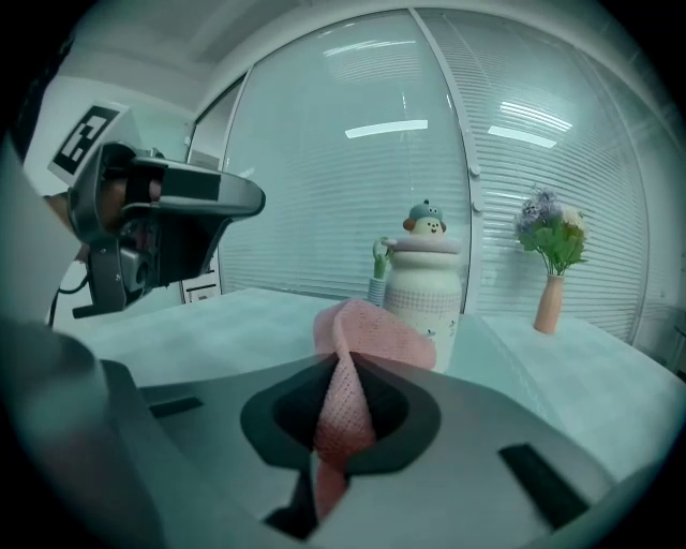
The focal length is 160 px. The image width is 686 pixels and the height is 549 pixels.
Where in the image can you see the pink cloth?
(374,330)

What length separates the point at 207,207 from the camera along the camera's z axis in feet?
0.28

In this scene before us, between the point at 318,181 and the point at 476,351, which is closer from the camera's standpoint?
the point at 476,351

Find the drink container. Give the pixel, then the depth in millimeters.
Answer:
(424,287), 114 millimeters

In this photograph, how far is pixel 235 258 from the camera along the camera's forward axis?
68.6cm

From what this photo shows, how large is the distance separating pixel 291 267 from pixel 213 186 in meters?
0.50

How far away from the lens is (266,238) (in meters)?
0.60

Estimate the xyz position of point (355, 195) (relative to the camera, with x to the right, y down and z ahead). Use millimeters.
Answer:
(28, -238, 453)

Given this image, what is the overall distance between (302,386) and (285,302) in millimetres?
421

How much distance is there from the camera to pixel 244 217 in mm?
118

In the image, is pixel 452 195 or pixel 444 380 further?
pixel 452 195

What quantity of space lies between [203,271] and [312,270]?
1.356ft

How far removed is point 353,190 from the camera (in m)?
0.45

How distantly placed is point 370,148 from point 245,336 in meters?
0.58

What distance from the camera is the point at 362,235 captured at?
18.24 inches

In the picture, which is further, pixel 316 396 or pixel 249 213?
pixel 249 213

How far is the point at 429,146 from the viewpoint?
35.1 centimetres

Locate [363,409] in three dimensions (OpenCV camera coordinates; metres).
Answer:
(0.010, 0.074, 0.074)

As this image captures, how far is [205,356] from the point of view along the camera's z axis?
0.18 metres
